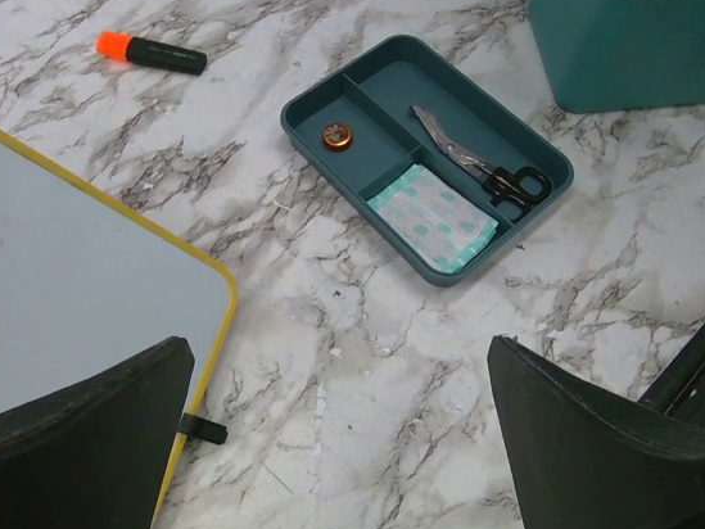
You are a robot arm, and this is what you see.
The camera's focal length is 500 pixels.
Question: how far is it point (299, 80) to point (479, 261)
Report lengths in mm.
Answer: 250mm

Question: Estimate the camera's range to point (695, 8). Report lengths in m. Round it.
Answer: 0.36m

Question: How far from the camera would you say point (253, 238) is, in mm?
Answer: 418mm

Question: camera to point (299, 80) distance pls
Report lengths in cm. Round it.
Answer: 49cm

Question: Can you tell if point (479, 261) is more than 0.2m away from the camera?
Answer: yes

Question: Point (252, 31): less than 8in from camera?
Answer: no

